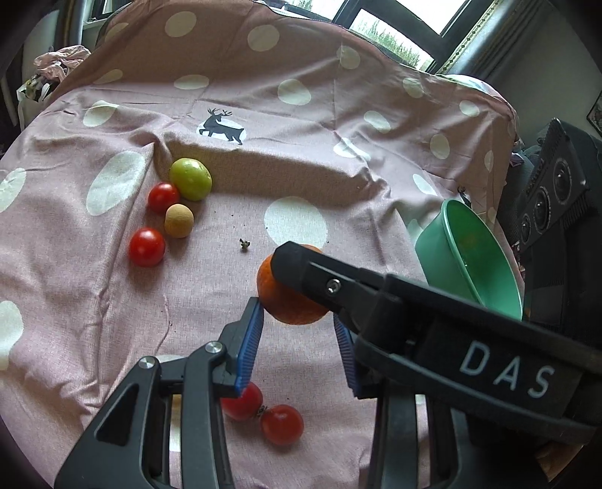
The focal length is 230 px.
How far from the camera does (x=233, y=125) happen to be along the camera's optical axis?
0.280 m

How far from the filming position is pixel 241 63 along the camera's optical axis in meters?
0.341

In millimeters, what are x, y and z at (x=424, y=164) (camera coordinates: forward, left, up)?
(475, -297, 196)

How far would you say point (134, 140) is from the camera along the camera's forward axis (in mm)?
179

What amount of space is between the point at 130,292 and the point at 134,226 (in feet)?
0.169

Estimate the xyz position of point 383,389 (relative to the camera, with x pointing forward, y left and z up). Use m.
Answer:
(0.061, -0.026, -0.046)

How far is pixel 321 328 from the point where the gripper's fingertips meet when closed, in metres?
0.059

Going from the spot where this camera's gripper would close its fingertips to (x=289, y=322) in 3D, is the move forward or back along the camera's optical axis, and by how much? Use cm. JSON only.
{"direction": "back", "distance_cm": 2.0}

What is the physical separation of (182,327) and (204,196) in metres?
0.115

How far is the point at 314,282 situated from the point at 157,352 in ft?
0.402

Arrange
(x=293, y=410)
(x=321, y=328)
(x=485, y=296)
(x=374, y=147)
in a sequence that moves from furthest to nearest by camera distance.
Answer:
1. (x=374, y=147)
2. (x=485, y=296)
3. (x=321, y=328)
4. (x=293, y=410)

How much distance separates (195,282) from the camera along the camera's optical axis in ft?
0.522

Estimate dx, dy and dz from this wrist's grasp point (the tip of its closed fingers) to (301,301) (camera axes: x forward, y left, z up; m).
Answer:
(-0.028, 0.000, 0.010)

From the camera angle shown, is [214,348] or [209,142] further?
[209,142]

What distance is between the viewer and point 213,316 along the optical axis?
0.496 feet

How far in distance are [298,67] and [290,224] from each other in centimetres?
37.2

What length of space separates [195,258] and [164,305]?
0.046m

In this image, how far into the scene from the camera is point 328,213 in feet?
0.841

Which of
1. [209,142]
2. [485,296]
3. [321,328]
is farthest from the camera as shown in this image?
[485,296]

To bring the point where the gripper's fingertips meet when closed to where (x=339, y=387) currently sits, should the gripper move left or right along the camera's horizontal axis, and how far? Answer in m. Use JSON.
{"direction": "right", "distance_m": 0.029}

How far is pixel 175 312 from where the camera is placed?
0.141 metres

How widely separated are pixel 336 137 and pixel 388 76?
0.304 m

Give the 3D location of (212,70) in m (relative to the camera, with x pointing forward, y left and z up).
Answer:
(0.330, 0.175, 0.344)

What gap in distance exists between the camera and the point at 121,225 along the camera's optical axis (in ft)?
0.420

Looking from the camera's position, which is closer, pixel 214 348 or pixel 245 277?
pixel 214 348

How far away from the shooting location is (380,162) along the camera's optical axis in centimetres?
37.7

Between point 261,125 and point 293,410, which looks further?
point 261,125
